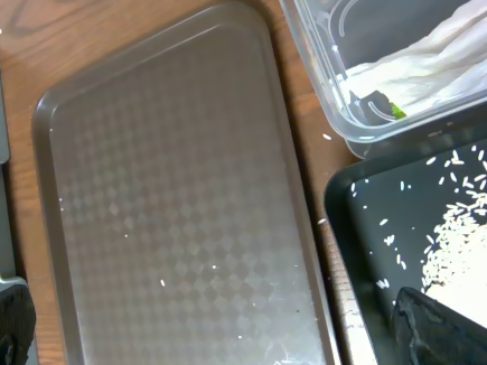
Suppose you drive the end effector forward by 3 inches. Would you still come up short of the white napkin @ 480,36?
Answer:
yes
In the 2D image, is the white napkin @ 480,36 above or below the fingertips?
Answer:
above
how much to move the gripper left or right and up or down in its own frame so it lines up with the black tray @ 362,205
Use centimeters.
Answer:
right 11.2 / down 5.3
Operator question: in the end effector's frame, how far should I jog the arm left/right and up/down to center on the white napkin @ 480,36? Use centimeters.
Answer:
right 15.4 / up 6.3
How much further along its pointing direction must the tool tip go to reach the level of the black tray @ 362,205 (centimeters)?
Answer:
16.6
